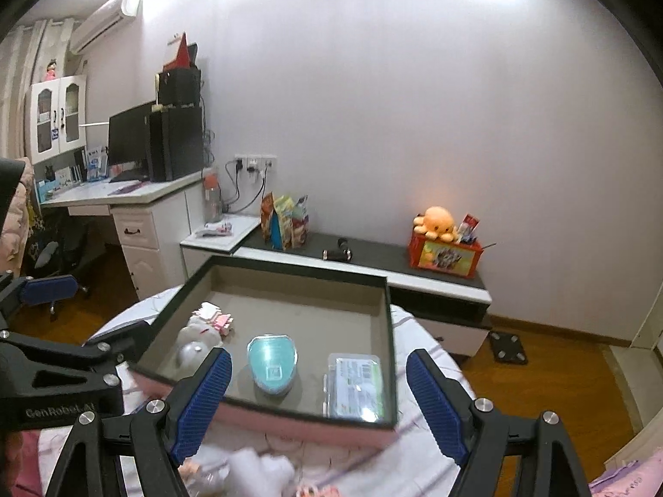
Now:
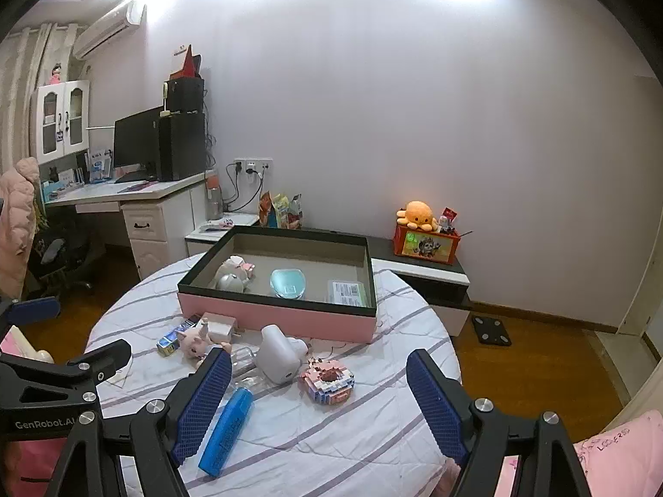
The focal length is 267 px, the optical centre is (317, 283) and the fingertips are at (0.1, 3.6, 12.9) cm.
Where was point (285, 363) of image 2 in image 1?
out of view
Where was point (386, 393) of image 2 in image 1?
out of view
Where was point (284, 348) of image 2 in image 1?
[259, 488]
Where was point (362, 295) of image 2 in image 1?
[377, 382]
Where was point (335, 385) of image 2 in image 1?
out of view
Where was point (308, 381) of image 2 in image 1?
out of view
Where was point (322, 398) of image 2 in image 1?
out of view
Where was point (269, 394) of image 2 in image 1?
out of view
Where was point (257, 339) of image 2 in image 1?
[230, 440]
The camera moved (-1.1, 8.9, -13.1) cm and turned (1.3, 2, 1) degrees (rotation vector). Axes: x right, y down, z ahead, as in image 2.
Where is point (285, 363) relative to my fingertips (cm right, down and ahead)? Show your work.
Match in image 1: out of view, so can't triangulate
Depth by eye: about 27.3 cm
Right of the camera: about -3.4 cm
Down from the camera: about 8.5 cm
Offset = (right, down, depth) - fingertips = (-3.4, 8.5, 27.3) - (0.1, 3.6, 12.9) = (-3.5, 4.9, 14.4) cm
Between the fingers? no
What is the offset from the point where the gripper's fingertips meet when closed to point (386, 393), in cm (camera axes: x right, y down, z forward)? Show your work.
Match in image 1: out of view, so can't triangulate
Depth by eye: about 28.1 cm
Right of the camera: about 8.0 cm
Down from the camera: about 12.7 cm
Offset = (right, down, depth) - fingertips = (8.0, 12.7, 28.1) - (0.1, 3.6, 12.9) = (7.9, 9.1, 15.2) cm
Between the fingers? no
